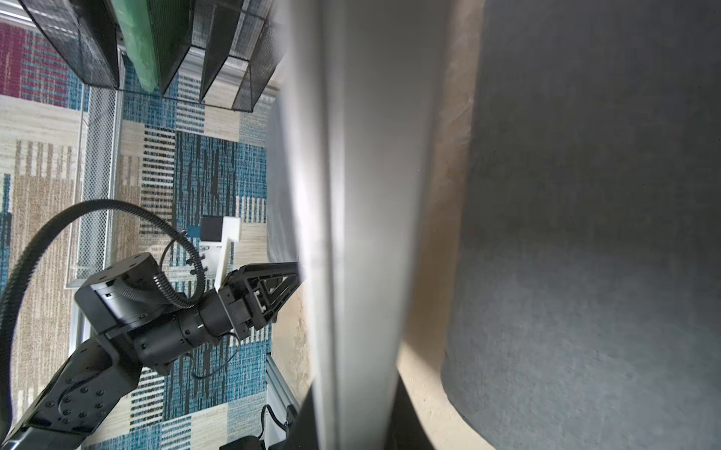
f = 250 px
<question>What depth would a depth sensor at the camera report for point (264, 160)?
[A] 125.0 cm
[B] 76.2 cm
[C] 46.5 cm</question>
<answer>B</answer>
<question>Which is farther out, point (95, 345) or point (235, 135)?
[A] point (235, 135)
[B] point (95, 345)</question>
<answer>A</answer>
<question>Tell me which of point (141, 148) and point (607, 136) is more distant from the lens.
[A] point (607, 136)
[B] point (141, 148)</question>
<answer>B</answer>
